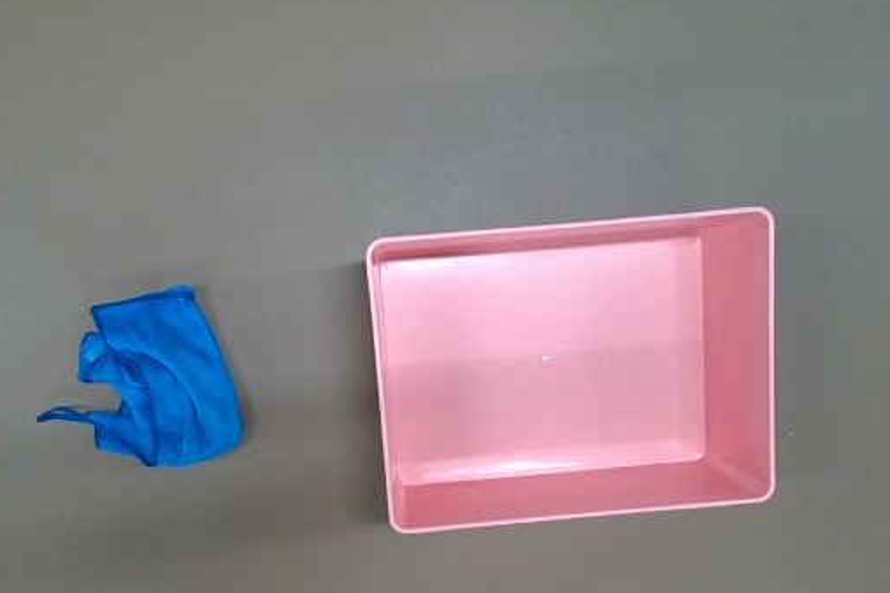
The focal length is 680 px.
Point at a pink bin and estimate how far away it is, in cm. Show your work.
Position in the image: (574, 369)
Edge pixels: (379, 387), (771, 354)
Size in pixels = √((771 - 379)² + (387 - 354)²) = 393 px
True size ≈ 33.8 cm
Distance from the camera = focal length · true size / size in pixels = 680 · 33.8 / 393 = 58.5 cm
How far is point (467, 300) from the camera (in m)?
0.639
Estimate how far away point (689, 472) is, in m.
0.635
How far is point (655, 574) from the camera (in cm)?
68.0
